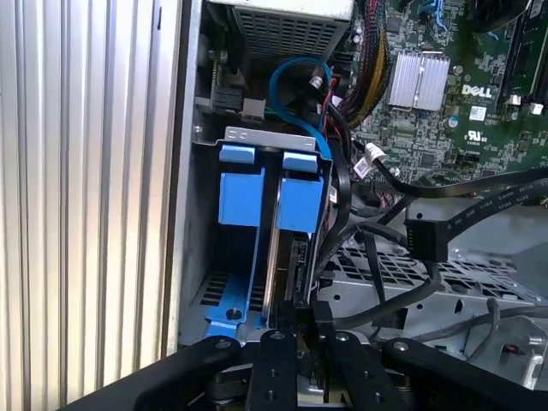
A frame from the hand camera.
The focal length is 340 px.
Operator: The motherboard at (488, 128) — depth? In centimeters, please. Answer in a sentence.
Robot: The distance from the camera to the motherboard at (488, 128) is 29.3 cm.
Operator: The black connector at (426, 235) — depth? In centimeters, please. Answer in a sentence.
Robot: Along the camera's viewing axis, the black connector at (426, 235) is 11.6 cm out.
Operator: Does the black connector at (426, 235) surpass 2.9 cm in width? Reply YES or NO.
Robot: NO
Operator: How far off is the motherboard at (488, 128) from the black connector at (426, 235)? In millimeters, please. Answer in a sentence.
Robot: The motherboard at (488, 128) lies at a distance from the black connector at (426, 235) of about 237 mm.
